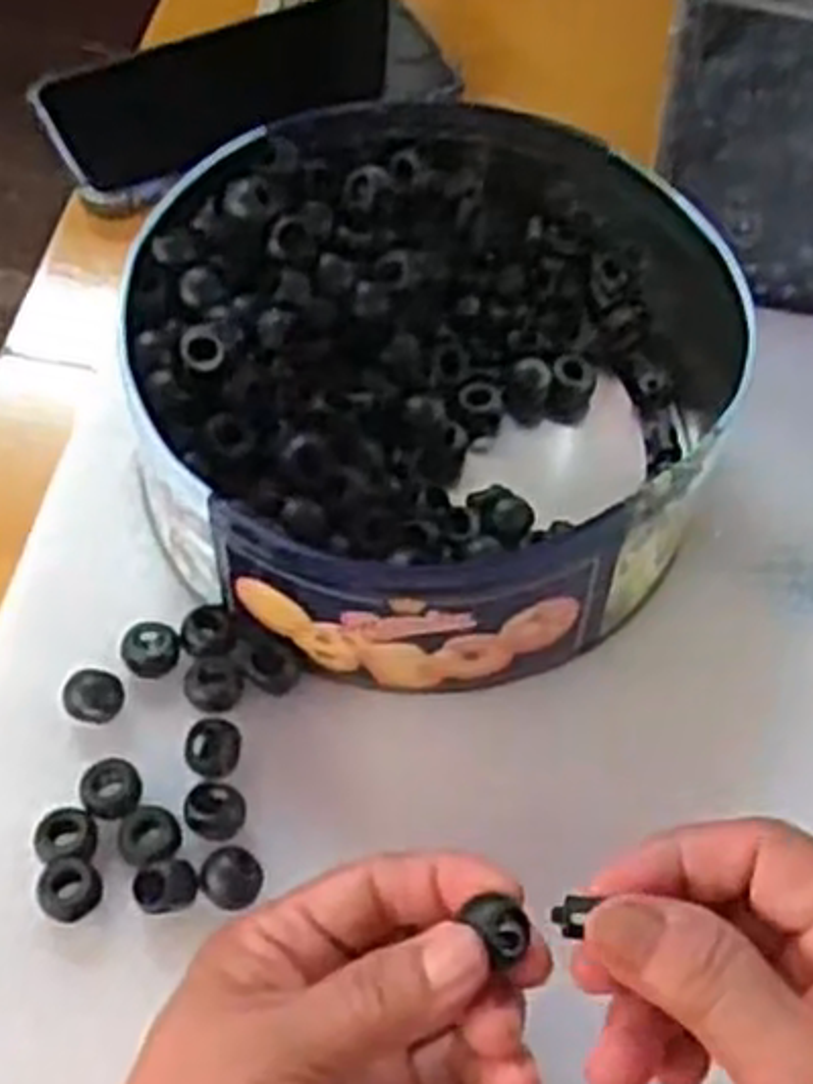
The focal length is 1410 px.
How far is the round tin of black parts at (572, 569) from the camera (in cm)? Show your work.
Opposite edges: (123, 377), (750, 377)
Actual size ≈ 20.4 cm
Size in the image = 750 - 123 = 627 px
Distance from the camera = focal length * actual size / size in the image = 1410 * 20.4 / 627 = 45.9 cm
